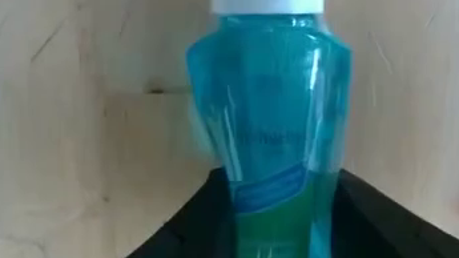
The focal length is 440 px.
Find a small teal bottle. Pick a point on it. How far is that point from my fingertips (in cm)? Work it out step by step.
Where the fingertips would meet: pixel (288, 192), depth ≈ 10.9 cm
Small teal bottle: pixel (270, 63), depth ≈ 7.9 cm
Ahead = object depth - fingertip depth = 7.9 - 10.9 = -3.0 cm
Right of the fingertips ≈ -0.6 cm
Down from the fingertips ≈ -2.9 cm
Straight-line distance = √(ahead² + right² + down²) = √((-3.0)² + (-0.6)² + (-2.9)²) = 4.2 cm
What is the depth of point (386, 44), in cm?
8.9
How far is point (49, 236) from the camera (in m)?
0.089
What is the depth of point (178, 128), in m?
0.089
